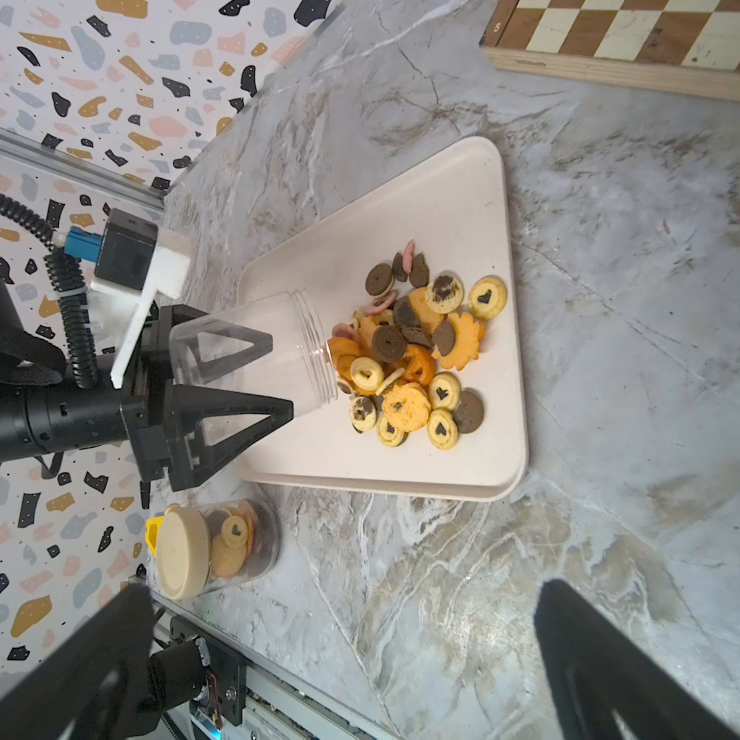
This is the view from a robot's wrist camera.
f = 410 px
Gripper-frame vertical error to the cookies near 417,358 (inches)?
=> You'd move 2.3in down.
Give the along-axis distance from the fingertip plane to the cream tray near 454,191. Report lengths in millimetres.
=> Around 314mm forward.
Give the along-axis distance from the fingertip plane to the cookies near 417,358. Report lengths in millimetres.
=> Around 246mm forward.
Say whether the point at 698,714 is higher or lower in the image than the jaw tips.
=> The point at 698,714 is lower in the image.
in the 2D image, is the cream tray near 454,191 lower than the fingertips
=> No.
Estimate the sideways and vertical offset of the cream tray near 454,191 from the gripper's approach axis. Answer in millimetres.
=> Move 88mm right and 55mm up.
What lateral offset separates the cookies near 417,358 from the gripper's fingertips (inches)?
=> For the cookies near 417,358: 2.2in right.
